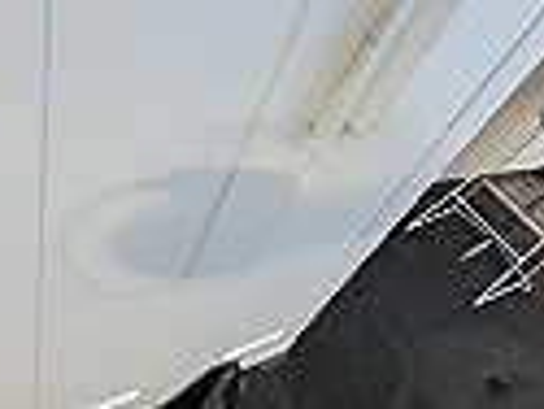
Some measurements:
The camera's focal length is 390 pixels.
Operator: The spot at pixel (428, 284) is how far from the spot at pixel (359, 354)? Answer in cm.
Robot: 61.0
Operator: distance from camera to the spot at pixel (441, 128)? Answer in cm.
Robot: 63.4
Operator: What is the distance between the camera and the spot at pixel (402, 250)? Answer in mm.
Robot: 1878
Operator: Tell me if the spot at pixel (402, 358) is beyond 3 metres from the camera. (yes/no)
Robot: No.
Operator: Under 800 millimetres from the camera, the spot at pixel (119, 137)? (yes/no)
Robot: Yes.
